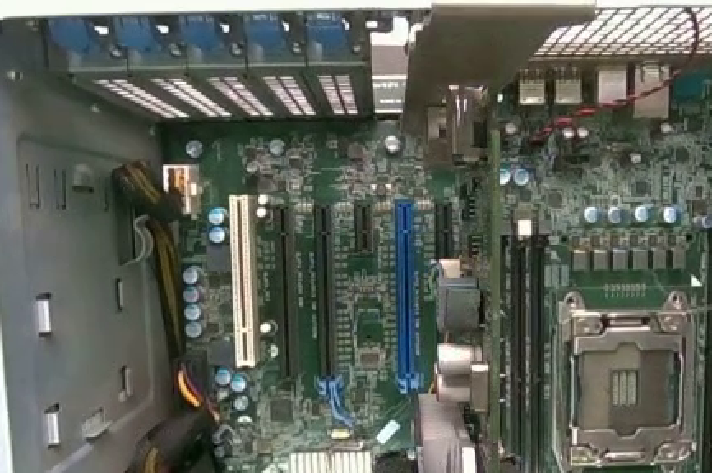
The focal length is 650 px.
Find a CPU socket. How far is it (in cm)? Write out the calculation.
Pixel: (625, 368)
Endpoints: (622, 310), (624, 466)
Span in pixels = √((624 - 622)² + (466 - 310)²) = 156 px
True span ≈ 8.4 cm
Distance from the camera = focal length × true span / span in pixels = 650 × 8.4 / 156 = 35.0 cm
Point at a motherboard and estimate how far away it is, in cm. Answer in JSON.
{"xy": [635, 217], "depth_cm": 33.1}
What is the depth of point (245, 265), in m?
0.321
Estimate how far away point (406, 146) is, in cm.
32.9
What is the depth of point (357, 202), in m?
0.330
